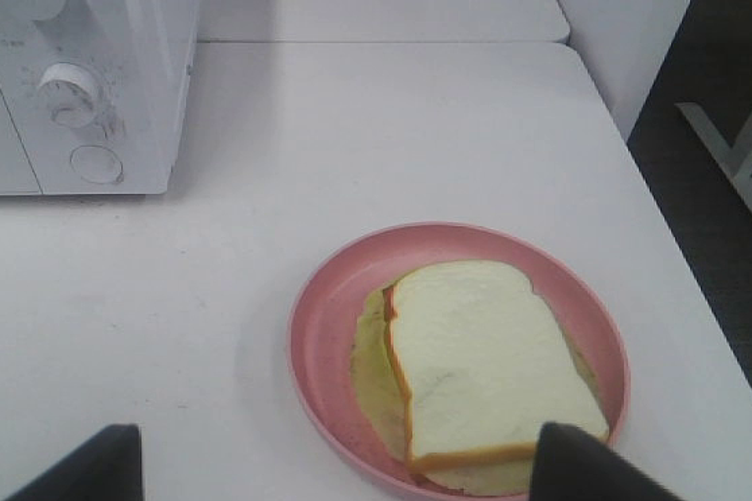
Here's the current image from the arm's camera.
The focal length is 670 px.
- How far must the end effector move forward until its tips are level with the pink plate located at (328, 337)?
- Roughly 30.2 cm.
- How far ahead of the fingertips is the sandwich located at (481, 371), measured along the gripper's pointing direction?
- Still 23.6 cm.
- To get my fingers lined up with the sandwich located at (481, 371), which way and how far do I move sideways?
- Around 8.5 cm to the right.
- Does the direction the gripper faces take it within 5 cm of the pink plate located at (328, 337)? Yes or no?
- no
